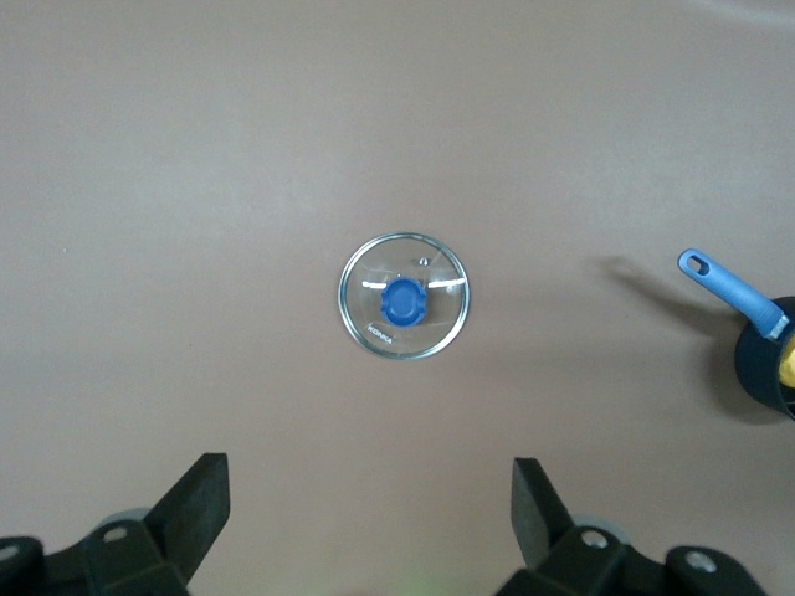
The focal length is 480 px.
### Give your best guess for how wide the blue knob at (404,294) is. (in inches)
2.1 inches

